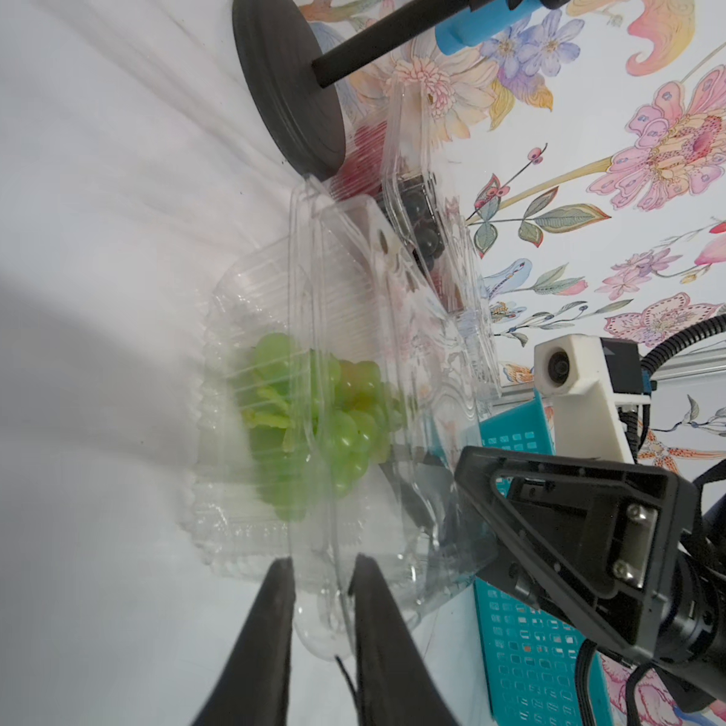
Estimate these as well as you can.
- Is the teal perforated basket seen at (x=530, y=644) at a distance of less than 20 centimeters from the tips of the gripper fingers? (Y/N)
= N
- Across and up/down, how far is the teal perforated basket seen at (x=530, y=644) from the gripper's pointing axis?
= right 20.0 centimeters and down 32.7 centimeters
